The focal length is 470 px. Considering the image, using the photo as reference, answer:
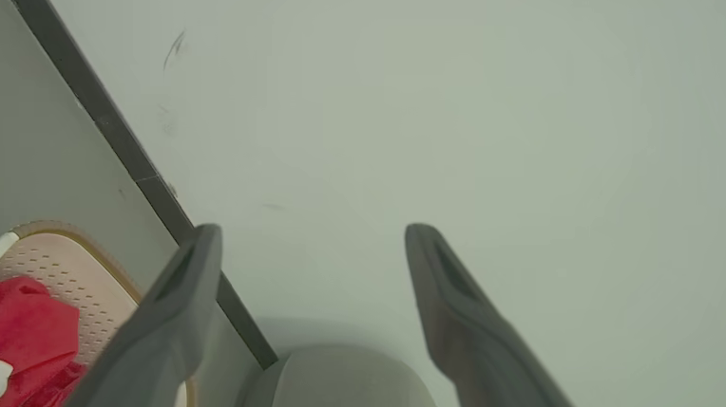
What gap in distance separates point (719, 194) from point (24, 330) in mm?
755

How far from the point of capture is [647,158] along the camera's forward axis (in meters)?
0.570

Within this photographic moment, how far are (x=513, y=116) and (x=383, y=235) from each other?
0.828ft

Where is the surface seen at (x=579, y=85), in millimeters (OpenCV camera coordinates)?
(239, -132, 529)

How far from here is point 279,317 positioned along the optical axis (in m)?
0.849

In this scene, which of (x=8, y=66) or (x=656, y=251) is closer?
(x=8, y=66)

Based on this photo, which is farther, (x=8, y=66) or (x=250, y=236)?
(x=250, y=236)

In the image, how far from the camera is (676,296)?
0.689 meters

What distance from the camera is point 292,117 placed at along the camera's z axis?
0.597 metres

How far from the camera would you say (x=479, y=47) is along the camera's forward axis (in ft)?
1.700

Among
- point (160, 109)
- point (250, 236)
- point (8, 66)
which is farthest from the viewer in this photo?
point (250, 236)

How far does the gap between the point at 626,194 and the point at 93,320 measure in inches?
24.77

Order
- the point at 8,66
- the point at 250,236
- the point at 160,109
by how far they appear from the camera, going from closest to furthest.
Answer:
the point at 8,66 < the point at 160,109 < the point at 250,236

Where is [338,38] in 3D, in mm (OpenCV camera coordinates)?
(-28, -192, 529)

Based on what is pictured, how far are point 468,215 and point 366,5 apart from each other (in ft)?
1.032

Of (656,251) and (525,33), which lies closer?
(525,33)

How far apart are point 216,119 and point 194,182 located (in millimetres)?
125

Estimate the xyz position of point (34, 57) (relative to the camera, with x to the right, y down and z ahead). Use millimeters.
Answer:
(-417, -186, 541)

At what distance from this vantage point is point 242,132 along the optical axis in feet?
2.034

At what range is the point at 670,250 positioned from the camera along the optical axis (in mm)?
644

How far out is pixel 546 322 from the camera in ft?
2.489

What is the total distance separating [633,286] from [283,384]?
21.36 inches

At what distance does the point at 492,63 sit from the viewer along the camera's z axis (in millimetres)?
527
